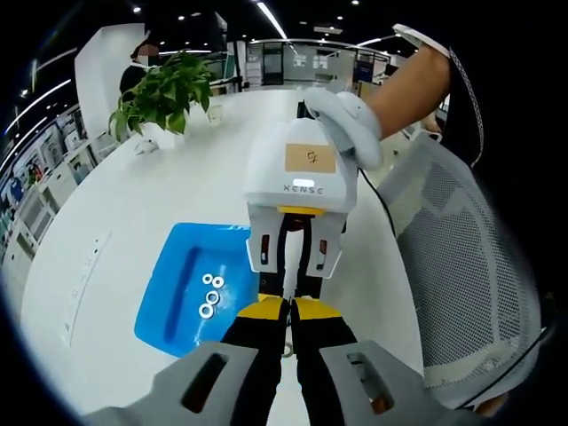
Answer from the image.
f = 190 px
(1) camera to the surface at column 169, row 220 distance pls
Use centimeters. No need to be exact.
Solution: 31 cm
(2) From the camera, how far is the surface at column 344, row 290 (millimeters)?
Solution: 221 mm
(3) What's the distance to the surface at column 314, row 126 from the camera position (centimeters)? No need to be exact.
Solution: 9 cm
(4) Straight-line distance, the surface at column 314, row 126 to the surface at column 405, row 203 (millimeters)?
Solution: 323 mm
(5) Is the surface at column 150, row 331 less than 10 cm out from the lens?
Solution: no
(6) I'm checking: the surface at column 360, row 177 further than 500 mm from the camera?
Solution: no
